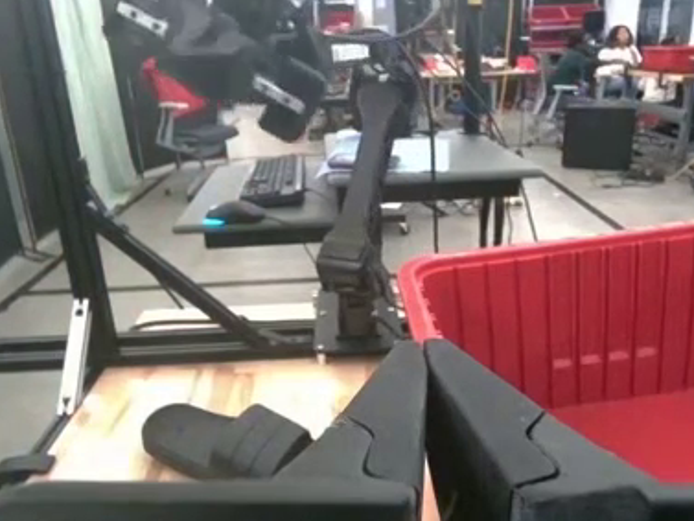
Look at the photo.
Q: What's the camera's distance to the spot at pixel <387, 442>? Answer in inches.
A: 2.6
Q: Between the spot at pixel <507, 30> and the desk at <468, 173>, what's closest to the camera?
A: desk at <468, 173>
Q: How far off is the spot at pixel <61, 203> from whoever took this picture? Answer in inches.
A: 30.1
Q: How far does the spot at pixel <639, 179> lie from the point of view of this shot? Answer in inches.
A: 182.1
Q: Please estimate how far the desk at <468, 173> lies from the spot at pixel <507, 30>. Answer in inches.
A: 166.4
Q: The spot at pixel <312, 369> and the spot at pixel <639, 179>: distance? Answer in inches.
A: 178.9
